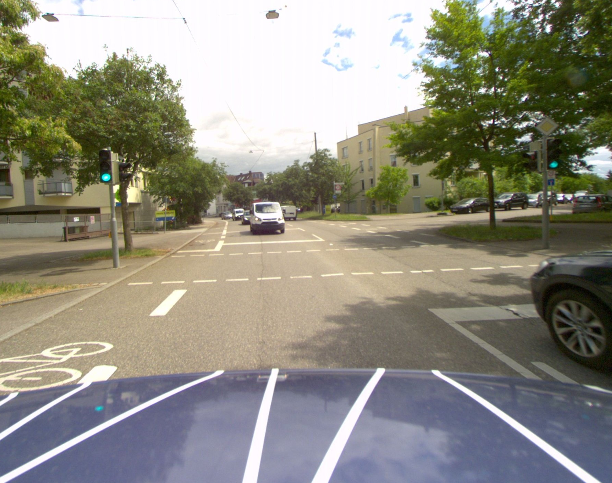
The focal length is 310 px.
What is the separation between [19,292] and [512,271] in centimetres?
1095

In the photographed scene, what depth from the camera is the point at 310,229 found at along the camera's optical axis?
23.1 m

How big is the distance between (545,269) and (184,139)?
11.7 meters

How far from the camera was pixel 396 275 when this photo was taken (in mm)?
7901

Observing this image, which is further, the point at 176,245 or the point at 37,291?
the point at 176,245

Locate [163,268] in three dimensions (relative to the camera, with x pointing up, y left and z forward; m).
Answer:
(-0.81, 4.28, 9.06)

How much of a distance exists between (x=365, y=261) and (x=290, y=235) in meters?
9.64

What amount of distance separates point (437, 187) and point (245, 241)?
33.3m

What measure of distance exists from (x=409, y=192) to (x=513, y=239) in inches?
1243

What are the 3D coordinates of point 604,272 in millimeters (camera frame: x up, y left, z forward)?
(-648, -6565, 7752)

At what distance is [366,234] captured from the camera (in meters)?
18.1

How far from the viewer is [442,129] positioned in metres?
14.5

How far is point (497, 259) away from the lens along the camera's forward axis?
9716 millimetres

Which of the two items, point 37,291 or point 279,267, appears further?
point 279,267

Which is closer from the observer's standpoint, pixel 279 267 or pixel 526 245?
pixel 279 267

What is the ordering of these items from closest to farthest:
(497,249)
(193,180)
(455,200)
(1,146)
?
(1,146) → (497,249) → (193,180) → (455,200)

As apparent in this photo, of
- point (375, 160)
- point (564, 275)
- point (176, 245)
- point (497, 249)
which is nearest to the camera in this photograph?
point (564, 275)

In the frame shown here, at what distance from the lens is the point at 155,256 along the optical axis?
10942mm

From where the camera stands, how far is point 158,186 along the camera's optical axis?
29.6 m

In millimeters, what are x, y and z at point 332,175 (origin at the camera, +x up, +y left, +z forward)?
(8075, -3011, 37772)

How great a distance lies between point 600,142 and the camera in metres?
32.8

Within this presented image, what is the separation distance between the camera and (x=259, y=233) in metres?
20.8

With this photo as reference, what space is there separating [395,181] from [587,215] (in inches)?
787
